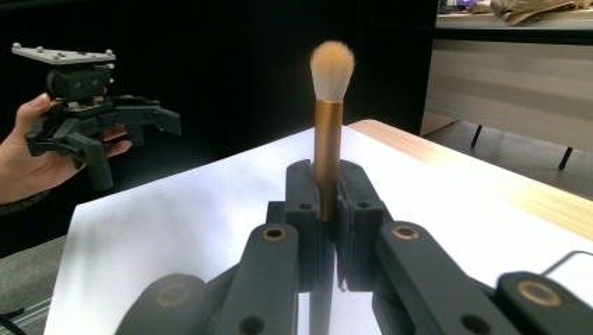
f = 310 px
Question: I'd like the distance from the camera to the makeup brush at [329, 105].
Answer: Roughly 81 millimeters

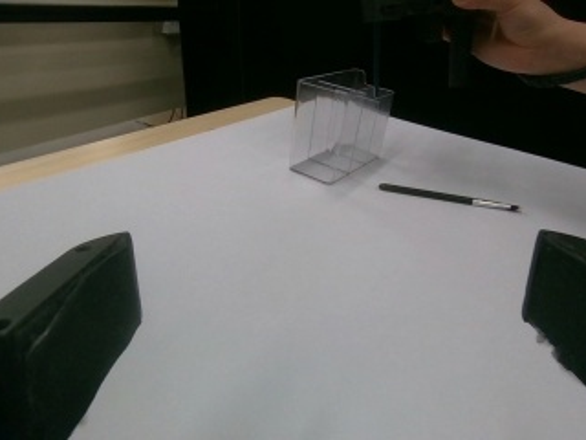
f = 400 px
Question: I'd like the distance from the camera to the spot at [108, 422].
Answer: Roughly 189 millimeters

